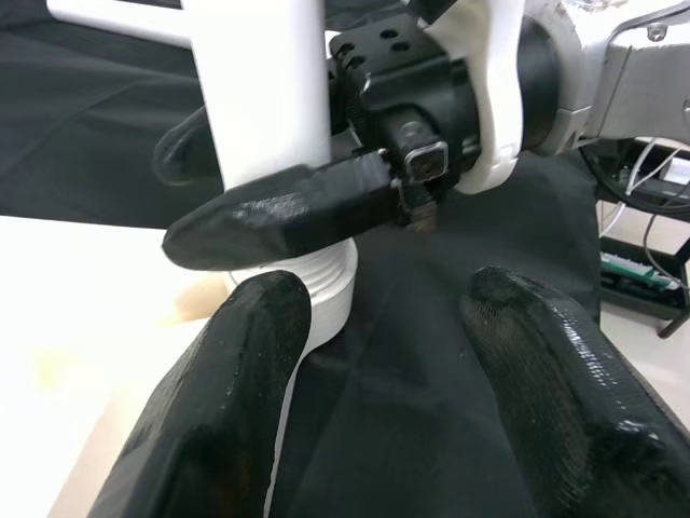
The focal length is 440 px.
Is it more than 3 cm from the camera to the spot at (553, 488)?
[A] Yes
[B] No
A
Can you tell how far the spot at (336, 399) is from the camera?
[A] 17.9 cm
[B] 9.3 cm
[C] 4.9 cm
A
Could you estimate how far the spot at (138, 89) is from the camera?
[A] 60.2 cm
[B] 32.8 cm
B
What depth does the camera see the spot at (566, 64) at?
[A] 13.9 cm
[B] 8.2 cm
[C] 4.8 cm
A
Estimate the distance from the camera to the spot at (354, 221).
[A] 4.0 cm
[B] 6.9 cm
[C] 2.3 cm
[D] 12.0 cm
D
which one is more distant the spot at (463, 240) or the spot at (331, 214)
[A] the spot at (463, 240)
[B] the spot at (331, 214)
A
